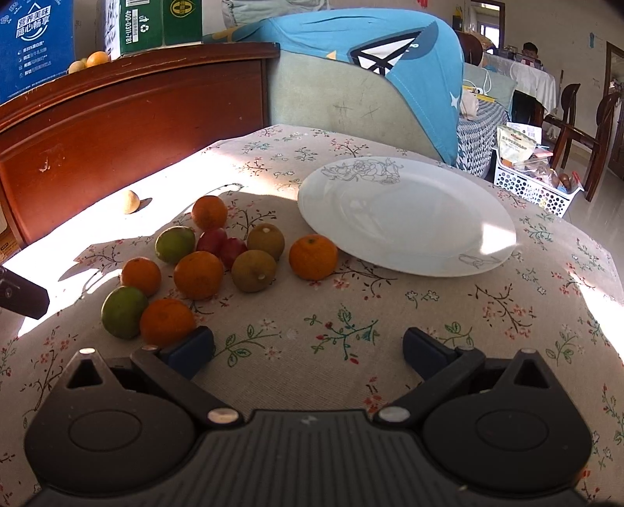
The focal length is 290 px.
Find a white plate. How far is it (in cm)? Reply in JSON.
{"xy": [414, 217], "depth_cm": 24.9}
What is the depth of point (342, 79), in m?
0.375
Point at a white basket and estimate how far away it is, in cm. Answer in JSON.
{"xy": [525, 190], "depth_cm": 92.0}
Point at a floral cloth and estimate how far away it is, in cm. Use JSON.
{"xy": [300, 345], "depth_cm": 15.3}
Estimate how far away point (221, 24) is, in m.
0.545
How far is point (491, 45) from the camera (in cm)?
148.1
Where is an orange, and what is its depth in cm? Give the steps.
Position in the image: (312, 257)
Endpoints: (289, 257), (337, 257)
Span in pixels = 337 - 289 = 48 px
Actual span ≈ 3.1 cm
Depth = focal length · actual span / span in pixels = 290 · 3.1 / 48 = 18.7 cm
